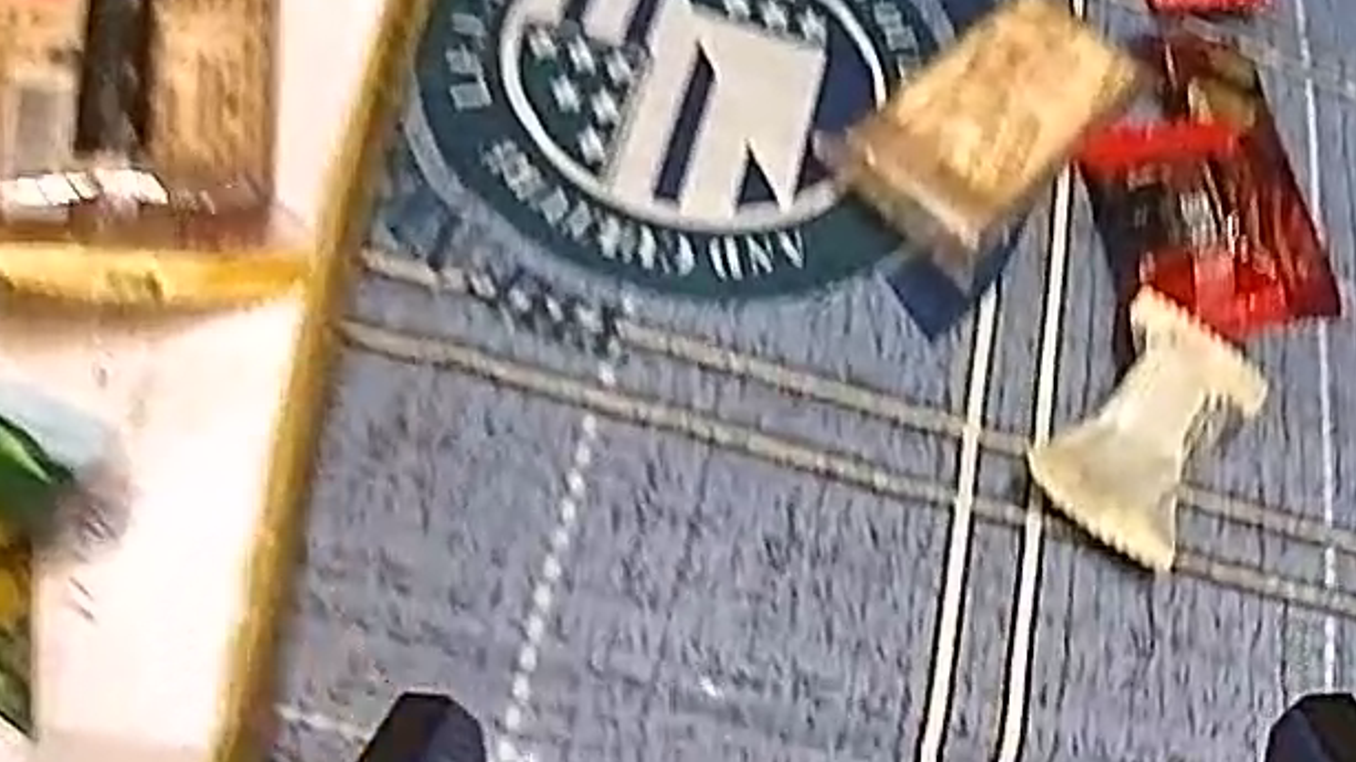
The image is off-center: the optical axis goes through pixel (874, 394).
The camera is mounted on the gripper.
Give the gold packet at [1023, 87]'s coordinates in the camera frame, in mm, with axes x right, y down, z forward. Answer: (34, -64, 299)
